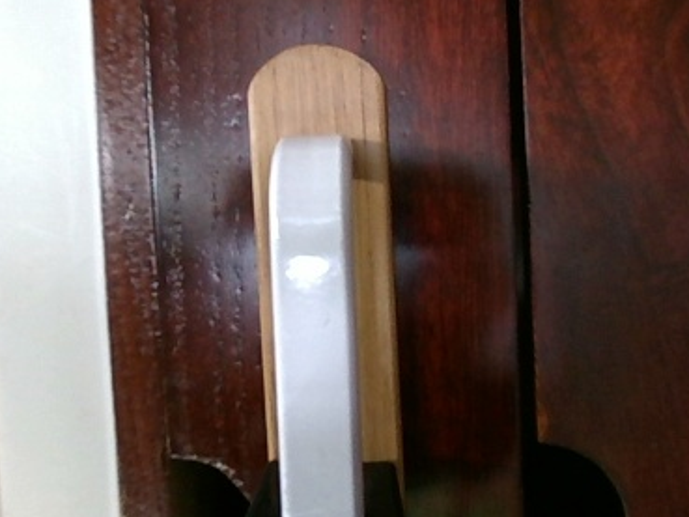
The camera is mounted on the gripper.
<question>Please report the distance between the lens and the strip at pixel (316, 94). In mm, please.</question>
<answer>156</answer>
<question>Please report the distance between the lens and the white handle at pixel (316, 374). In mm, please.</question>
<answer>133</answer>
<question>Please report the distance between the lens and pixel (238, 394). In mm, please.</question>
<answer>167</answer>
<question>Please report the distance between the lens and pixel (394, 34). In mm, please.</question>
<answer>156</answer>
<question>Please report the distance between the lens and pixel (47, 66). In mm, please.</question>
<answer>165</answer>
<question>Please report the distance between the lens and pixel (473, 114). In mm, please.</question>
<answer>156</answer>
